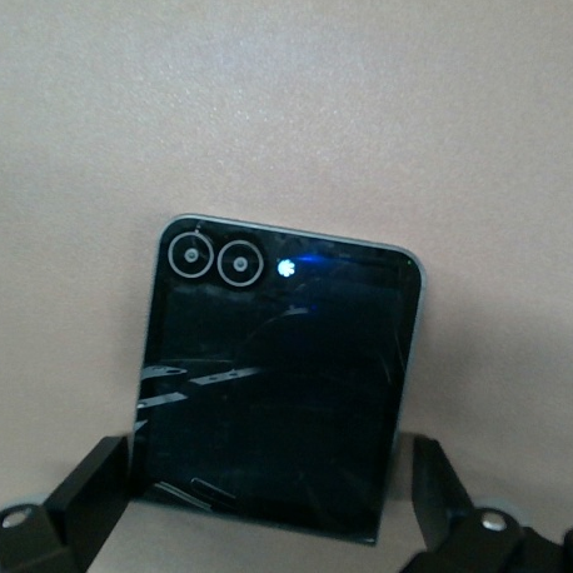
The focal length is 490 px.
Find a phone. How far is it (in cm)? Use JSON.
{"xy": [283, 328], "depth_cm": 13.5}
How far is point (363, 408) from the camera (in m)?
0.136
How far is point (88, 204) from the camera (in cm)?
14.4
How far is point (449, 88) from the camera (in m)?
0.136
